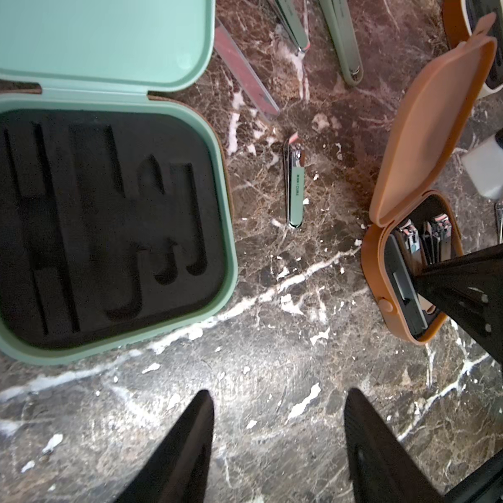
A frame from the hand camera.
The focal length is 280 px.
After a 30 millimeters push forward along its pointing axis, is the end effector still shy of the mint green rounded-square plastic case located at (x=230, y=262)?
Yes.

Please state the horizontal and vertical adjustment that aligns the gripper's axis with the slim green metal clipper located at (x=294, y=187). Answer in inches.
Right by 0.5 inches / up by 1.3 inches.

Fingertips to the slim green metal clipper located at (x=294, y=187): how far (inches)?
About 5.1 inches.

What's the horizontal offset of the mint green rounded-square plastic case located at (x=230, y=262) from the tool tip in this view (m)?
Left by 0.026 meters.

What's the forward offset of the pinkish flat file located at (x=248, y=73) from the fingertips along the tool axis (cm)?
About 15.0 centimeters.

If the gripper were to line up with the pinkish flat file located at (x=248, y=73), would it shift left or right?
Left.

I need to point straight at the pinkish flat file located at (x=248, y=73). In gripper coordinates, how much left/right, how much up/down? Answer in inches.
Left by 0.7 inches / up by 3.9 inches.

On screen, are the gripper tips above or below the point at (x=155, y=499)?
Above.

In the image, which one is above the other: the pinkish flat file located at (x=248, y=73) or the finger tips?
The pinkish flat file located at (x=248, y=73).

